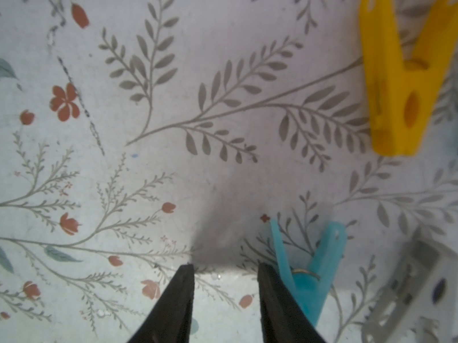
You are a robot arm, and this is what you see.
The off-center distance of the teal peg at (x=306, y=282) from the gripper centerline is 4 cm right.
